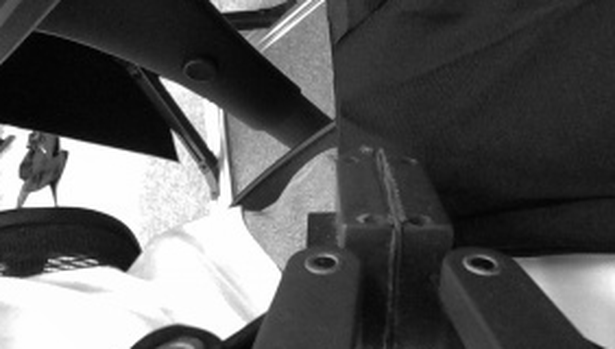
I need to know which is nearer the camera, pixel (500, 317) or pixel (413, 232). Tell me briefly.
Looks like pixel (500, 317).
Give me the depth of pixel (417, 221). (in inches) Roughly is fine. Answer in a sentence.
Pixel (417, 221) sits about 3 inches away.
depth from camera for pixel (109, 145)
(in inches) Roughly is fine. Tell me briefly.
About 45 inches from the camera.
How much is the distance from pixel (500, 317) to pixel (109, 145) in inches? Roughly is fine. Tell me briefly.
47 inches
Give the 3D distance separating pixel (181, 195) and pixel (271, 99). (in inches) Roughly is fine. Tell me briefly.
Best guess: 43 inches.
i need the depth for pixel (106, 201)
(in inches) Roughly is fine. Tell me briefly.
72 inches, roughly.
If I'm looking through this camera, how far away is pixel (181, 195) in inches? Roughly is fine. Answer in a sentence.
I'd estimate 57 inches.
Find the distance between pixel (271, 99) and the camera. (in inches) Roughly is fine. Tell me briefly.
Approximately 16 inches.
